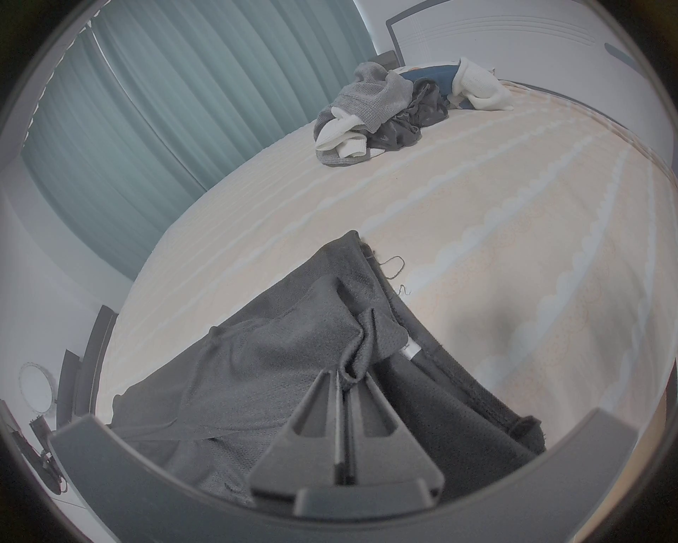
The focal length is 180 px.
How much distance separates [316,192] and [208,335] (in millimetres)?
228

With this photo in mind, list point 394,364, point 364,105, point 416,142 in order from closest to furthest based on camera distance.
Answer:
point 394,364 < point 364,105 < point 416,142

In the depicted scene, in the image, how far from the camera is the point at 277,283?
0.513 feet

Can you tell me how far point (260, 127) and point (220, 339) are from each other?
1517 millimetres

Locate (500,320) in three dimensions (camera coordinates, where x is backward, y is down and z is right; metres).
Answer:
(-0.085, 0.029, 0.096)

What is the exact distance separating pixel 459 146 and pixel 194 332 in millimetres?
438

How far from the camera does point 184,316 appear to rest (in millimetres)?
226

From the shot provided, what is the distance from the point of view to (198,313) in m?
0.213

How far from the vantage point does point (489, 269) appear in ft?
0.339

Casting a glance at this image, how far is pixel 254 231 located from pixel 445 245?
0.259m

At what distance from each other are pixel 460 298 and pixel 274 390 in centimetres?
13.2

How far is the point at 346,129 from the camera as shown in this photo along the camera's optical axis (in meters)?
0.229

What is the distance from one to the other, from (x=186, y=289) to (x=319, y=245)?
0.273m

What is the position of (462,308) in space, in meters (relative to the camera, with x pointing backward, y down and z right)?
(-0.100, 0.023, 0.077)

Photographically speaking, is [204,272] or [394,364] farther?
[204,272]

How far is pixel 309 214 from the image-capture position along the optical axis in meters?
0.229

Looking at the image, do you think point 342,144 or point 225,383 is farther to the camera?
point 342,144

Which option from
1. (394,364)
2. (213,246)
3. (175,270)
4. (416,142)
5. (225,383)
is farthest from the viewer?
(175,270)

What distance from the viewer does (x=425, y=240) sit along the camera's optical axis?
0.452 feet

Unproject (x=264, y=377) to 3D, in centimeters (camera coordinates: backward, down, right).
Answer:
(-10.7, 7.0, -4.9)

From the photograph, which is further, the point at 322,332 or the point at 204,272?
the point at 204,272

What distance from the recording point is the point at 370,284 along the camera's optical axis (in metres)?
0.120

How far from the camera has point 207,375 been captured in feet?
0.409
